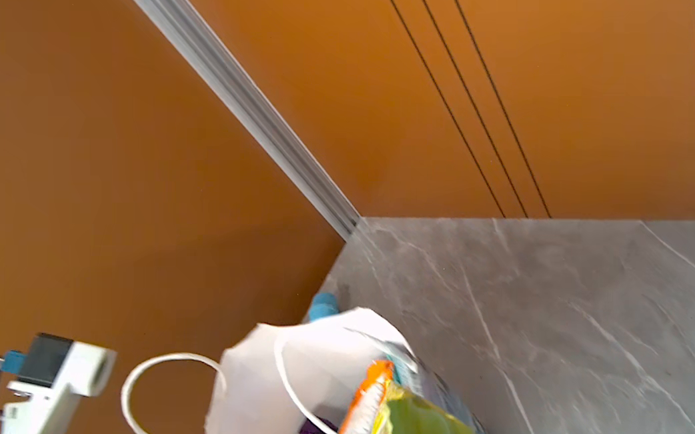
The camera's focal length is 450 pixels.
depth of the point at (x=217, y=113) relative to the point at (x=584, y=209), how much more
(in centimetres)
18.3 centimeters.
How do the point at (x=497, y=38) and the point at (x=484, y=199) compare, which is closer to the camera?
The point at (x=497, y=38).
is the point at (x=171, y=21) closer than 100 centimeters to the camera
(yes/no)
Yes.
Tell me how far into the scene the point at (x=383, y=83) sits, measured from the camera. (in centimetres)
60.8 centimeters.
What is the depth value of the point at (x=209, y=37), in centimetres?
71.9 centimeters.
